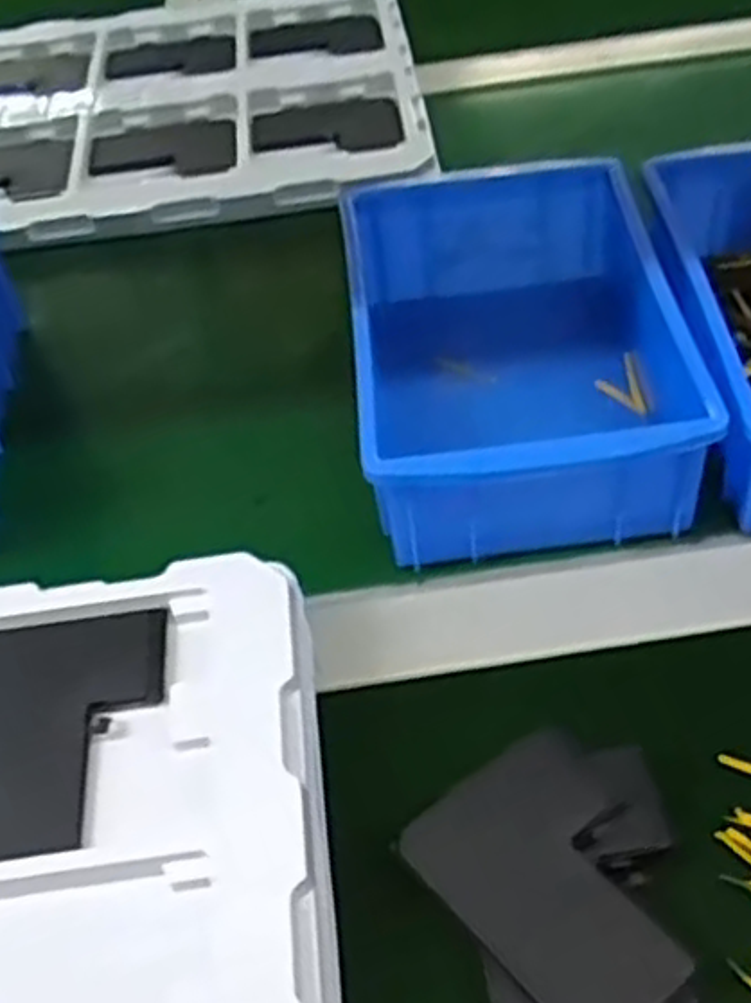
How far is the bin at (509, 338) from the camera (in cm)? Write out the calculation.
Edges: (504, 166), (551, 550)
Physical size ≈ 16.9 cm
Size in the image = √((551 − 504)² + (550 − 166)²) = 387 px
Focal length ≈ 1090 px
Distance from the camera = focal length × physical size / size in the image = 1090 × 16.9 / 387 = 47.6 cm
